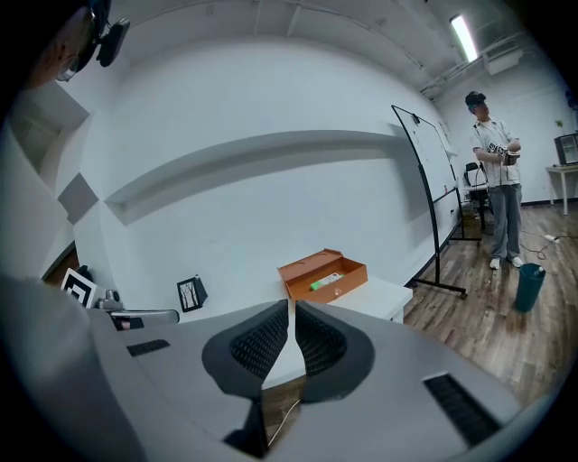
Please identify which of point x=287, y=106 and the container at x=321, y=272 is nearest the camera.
The container at x=321, y=272.

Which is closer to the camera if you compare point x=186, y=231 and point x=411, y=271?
It's point x=186, y=231.

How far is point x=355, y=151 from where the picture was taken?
85.6 centimetres, roughly.

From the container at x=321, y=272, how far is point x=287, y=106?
It's about 85.4 centimetres.

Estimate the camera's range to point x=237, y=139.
About 51.0 centimetres from the camera.

